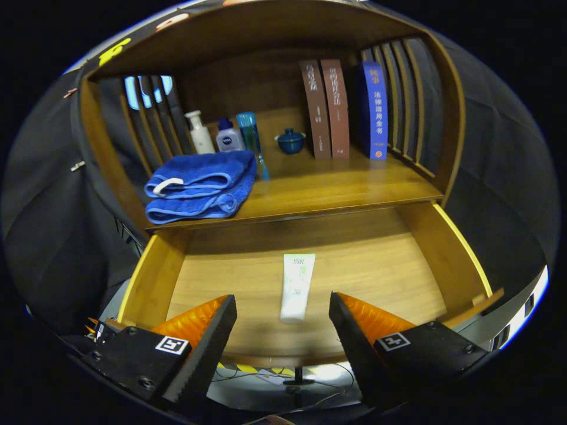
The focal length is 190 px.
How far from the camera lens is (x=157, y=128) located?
335mm

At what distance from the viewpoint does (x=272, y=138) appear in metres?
0.53

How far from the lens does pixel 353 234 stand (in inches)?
14.22

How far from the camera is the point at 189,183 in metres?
0.28

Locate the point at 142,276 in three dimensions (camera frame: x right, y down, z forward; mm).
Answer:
(-229, 116, 234)

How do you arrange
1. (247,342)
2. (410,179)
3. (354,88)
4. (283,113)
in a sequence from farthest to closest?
(283,113) > (354,88) > (410,179) > (247,342)

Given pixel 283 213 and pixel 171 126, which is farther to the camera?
pixel 171 126

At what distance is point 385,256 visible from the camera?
30.5cm

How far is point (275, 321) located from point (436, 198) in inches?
13.63

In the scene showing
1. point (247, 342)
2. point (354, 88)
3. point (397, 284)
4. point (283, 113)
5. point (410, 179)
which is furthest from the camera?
point (283, 113)

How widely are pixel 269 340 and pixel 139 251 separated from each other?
1338 millimetres

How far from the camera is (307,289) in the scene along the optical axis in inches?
11.10

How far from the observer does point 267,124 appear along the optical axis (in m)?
0.50

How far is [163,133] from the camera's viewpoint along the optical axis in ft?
1.16

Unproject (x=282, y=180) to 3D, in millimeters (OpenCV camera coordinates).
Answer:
(-2, -67, 355)

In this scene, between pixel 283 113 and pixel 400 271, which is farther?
pixel 283 113

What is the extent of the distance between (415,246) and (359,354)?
322 mm

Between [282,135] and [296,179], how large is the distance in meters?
0.17

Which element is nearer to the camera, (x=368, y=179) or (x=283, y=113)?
(x=368, y=179)

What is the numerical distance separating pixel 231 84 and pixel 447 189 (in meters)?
0.57

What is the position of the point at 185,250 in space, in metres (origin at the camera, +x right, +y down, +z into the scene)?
(-0.218, 0.096, 0.386)

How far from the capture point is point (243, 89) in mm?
418

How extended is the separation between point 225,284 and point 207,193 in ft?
0.61
